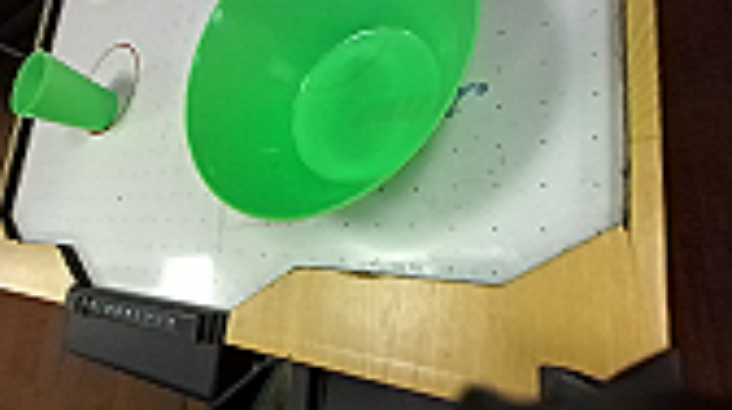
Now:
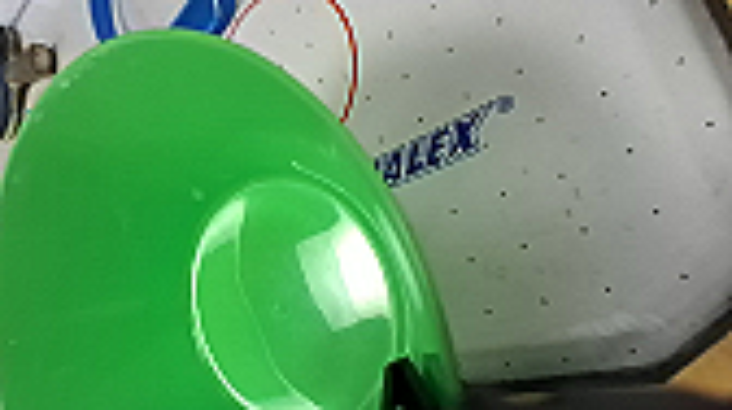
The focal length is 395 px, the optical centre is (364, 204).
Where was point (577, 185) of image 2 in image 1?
[504, 155]
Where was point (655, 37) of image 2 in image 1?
[587, 75]
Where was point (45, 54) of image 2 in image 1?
out of view
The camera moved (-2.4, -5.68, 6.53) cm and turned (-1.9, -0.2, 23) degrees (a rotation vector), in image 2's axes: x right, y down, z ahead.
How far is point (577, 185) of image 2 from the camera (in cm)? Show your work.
In image 1: (504, 155)
Lens distortion: small
Without the rotation = (504, 155) rotated by (1.9, 0.2, -23) degrees = (473, 90)
Disparity in x = 473 - 577 = -104 px
Pixels from centre = 473 - 364 = 109 px
Depth = (focal length × move right - pixels from centre × move ahead) / disparity = (395 × (-2.4) - 109 × 6.53) / (-104) = (-948 - 711.77) / (-104) = -1659.77 / (-104) = 16.0 cm
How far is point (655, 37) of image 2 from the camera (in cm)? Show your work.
In image 1: (587, 75)
Lens distortion: small
Without the rotation = (587, 75) rotated by (1.9, 0.2, -23) degrees = (520, -18)
Disparity in x = 520 - 655 = -135 px
Pixels from centre = 520 - 364 = 156 px
Depth = (focal length × move right - pixels from centre × move ahead) / disparity = (395 × (-2.4) - 156 × 6.53) / (-135) = (-948 - 1018.68) / (-135) = -1966.68 / (-135) = 14.6 cm
